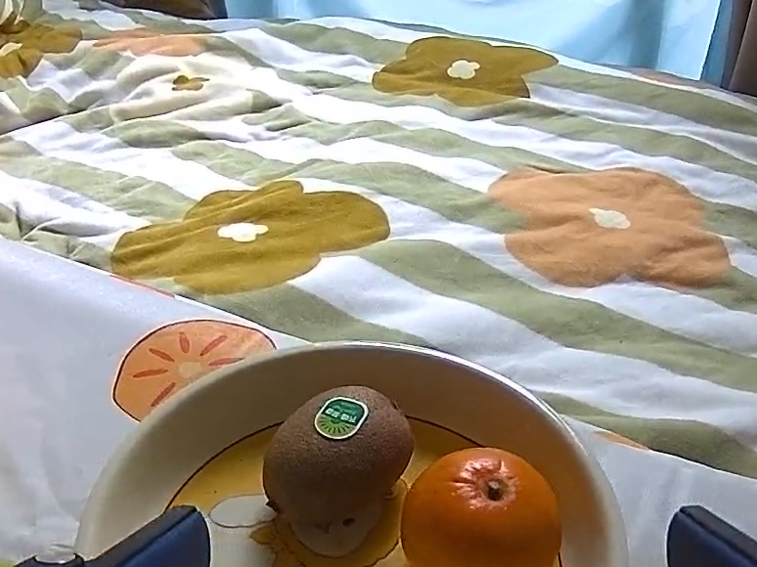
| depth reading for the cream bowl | 25.7 cm |
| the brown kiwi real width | 6.0 cm |
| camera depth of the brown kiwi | 26.7 cm |
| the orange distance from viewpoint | 23.8 cm |
